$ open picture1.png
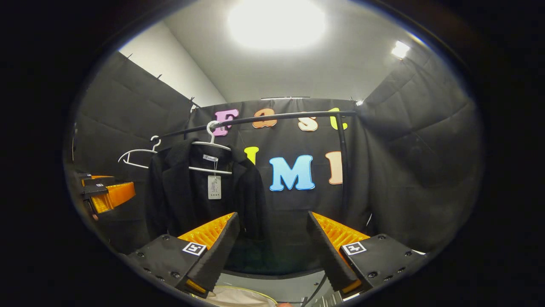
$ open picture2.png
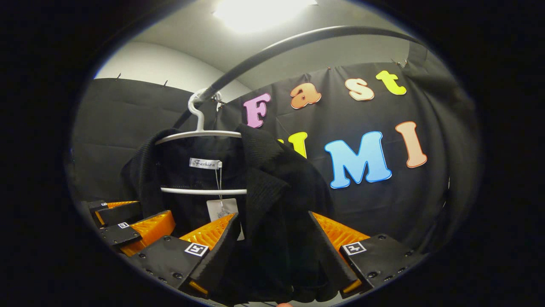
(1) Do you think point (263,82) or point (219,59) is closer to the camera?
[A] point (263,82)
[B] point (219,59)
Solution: [B]
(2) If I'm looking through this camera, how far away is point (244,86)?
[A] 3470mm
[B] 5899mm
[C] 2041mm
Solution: [C]
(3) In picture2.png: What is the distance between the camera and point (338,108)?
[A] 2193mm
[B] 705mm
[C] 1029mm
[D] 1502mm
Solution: [B]
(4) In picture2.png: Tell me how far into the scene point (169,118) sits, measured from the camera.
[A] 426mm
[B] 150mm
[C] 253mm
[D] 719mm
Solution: [D]
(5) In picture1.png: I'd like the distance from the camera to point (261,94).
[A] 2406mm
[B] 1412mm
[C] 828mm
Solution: [A]
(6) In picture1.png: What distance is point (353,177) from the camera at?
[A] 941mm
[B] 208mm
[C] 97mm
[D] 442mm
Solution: [A]
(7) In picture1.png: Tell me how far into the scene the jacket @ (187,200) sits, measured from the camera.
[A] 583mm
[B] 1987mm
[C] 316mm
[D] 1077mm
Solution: [C]
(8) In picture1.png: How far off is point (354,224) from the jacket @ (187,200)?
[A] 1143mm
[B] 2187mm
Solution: [A]
